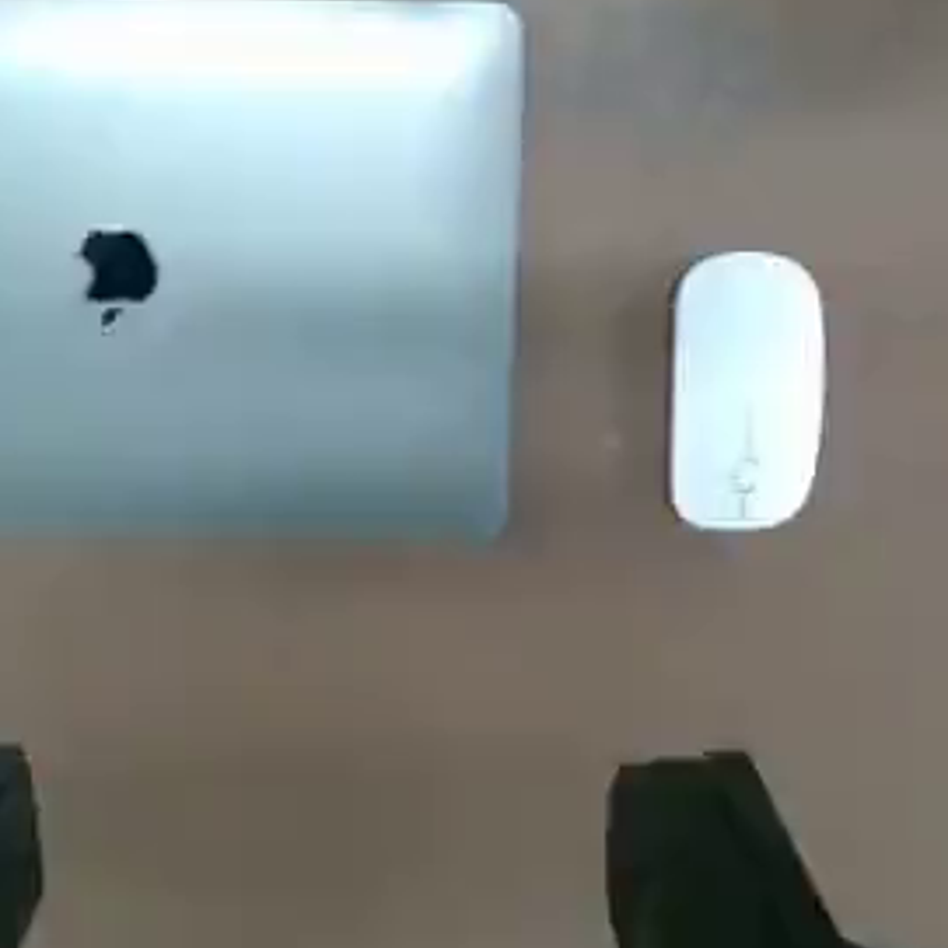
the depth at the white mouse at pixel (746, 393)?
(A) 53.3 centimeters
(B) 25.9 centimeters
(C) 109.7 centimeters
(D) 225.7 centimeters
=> A
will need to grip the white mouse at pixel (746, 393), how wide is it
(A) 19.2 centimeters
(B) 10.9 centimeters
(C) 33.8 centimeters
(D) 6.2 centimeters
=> D
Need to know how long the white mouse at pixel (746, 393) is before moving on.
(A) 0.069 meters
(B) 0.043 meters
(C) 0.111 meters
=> C
